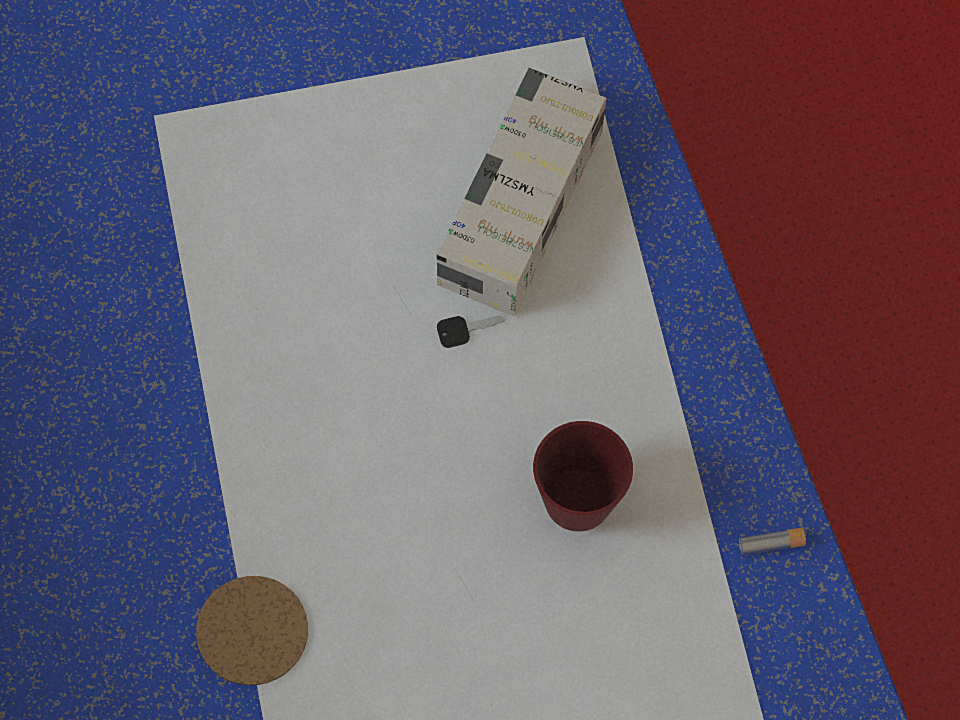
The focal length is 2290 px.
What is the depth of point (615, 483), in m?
1.768
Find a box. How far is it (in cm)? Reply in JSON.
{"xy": [520, 192], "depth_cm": 182.5}
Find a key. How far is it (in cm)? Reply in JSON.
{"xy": [462, 329], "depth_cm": 184.4}
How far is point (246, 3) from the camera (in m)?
1.959
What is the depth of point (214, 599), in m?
1.758
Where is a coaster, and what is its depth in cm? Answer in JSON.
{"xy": [252, 630], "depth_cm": 174.9}
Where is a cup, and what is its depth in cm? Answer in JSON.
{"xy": [582, 473], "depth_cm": 179.9}
